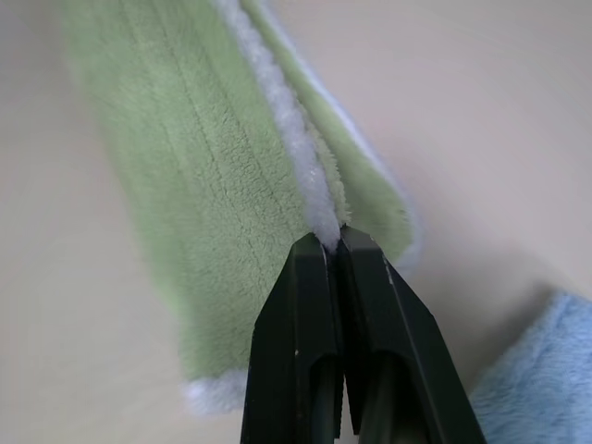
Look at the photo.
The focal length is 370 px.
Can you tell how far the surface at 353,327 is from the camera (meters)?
~0.065 meters

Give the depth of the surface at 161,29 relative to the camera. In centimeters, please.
~14.6 centimeters

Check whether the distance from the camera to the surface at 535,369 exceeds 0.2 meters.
no

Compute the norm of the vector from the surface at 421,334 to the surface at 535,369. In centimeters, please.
~9.6 centimeters

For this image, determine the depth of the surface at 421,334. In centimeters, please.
~6.1 centimeters

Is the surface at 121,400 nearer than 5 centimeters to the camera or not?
no

